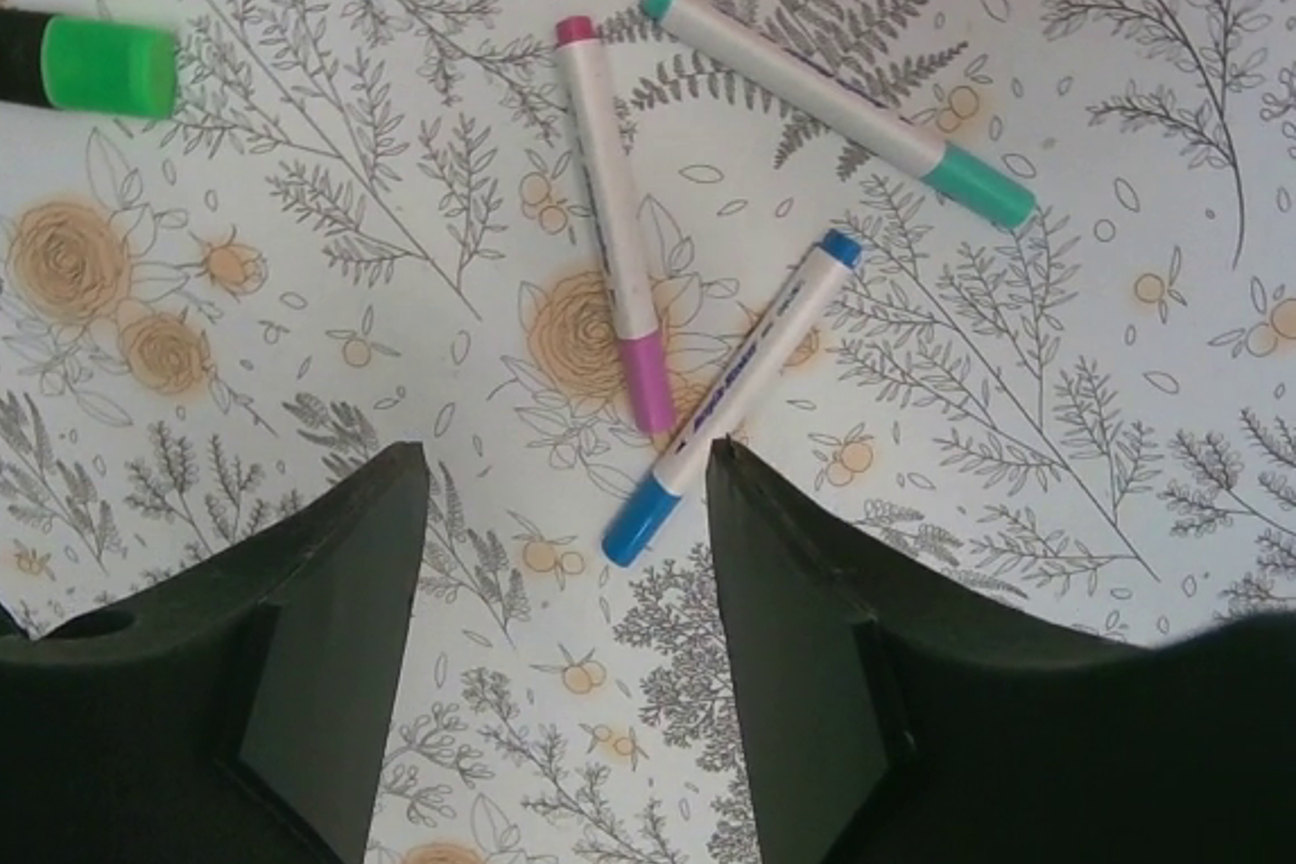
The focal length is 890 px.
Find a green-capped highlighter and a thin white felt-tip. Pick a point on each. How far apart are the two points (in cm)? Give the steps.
Green-capped highlighter: at (41, 59), depth ≈ 25.2 cm
Thin white felt-tip: at (690, 19), depth ≈ 24.1 cm
Offset in the image plane ≈ 18.4 cm
Depth offset = 25.2 - 24.1 = 1.1 cm
Distance = sqrt(offset in the image plane^2 + depth offset^2) = sqrt(18.4^2 + 1.1^2) = 18.4 cm
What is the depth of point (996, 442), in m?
0.273
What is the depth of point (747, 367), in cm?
26.6
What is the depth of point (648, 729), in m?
0.307
